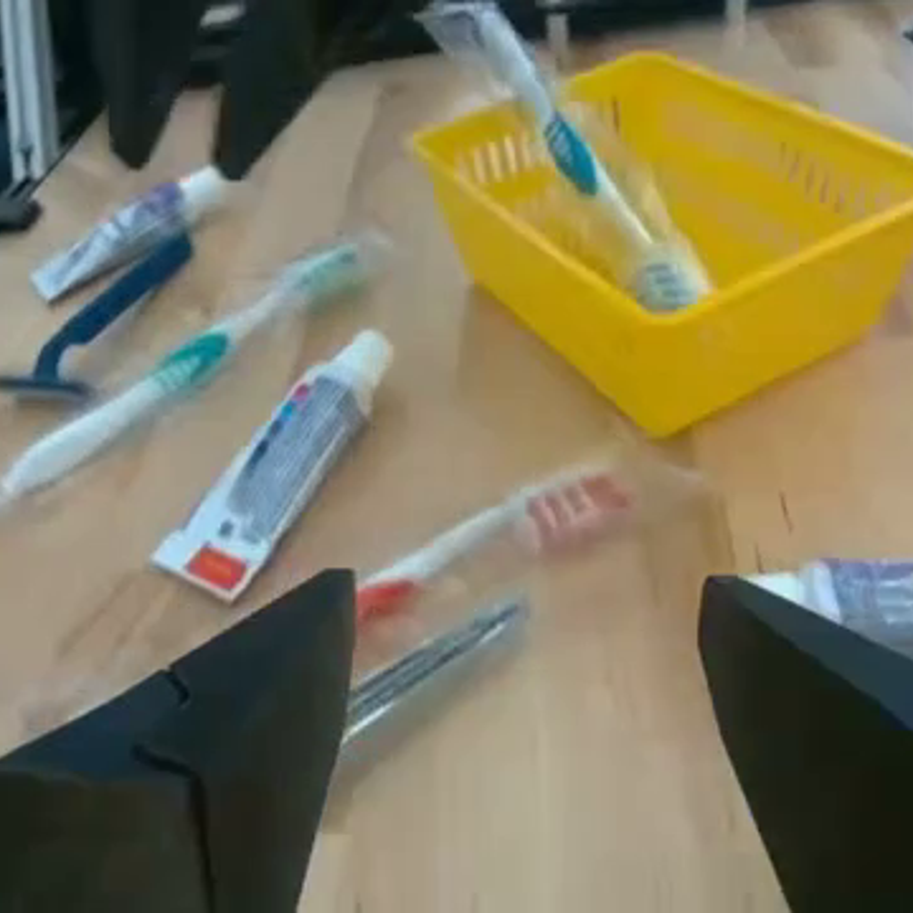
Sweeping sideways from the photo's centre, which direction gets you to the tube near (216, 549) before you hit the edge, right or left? Left
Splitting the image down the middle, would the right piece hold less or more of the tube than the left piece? Less
